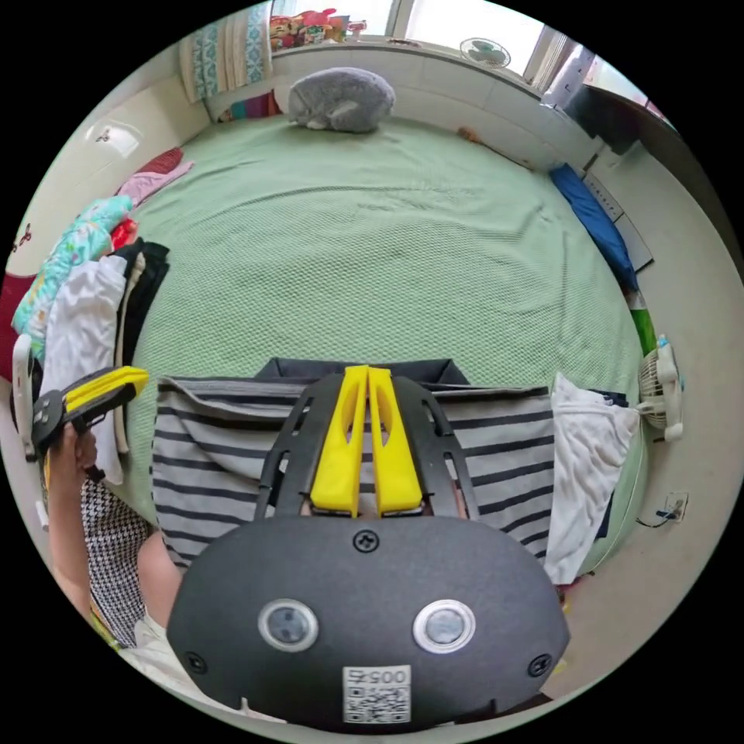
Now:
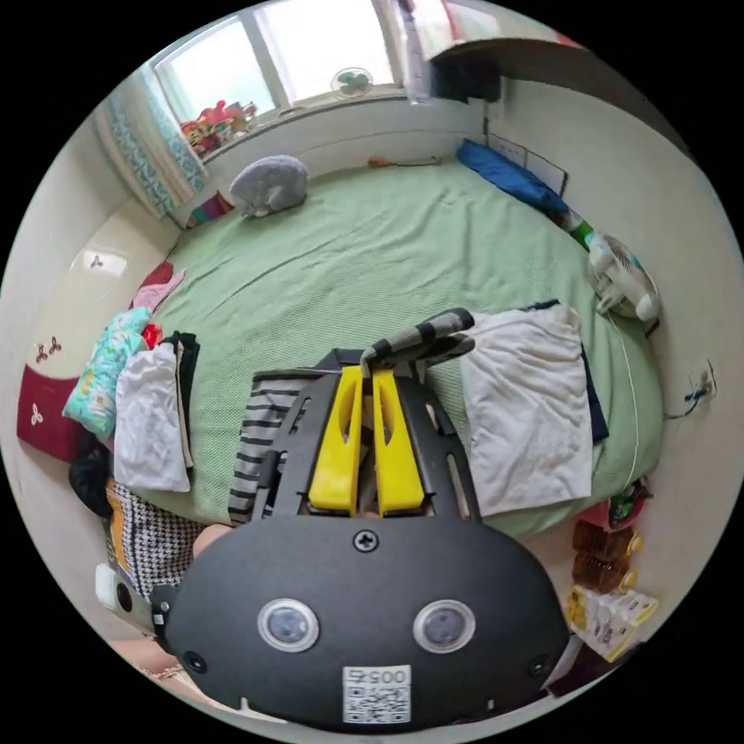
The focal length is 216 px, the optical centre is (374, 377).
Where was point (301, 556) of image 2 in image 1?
on the gripper
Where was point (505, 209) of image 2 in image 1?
[593, 259]
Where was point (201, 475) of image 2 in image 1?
[137, 468]
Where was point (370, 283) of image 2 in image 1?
[458, 273]
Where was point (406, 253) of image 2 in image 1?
[504, 256]
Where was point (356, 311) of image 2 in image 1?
[433, 308]
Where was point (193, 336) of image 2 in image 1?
[164, 251]
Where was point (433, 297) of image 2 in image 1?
[531, 336]
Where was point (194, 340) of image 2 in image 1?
[164, 257]
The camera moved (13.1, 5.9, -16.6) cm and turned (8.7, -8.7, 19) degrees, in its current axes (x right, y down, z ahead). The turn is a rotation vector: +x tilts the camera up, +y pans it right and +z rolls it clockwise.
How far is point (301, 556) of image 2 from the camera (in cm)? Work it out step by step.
In image 1: it moves with the camera, so can't triangulate
Estimated depth ≈ 4.0 cm
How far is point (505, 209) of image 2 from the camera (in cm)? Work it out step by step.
In image 1: (593, 259)
Lens distortion: too large to triangulate
Estimated depth ≈ 52.6 cm
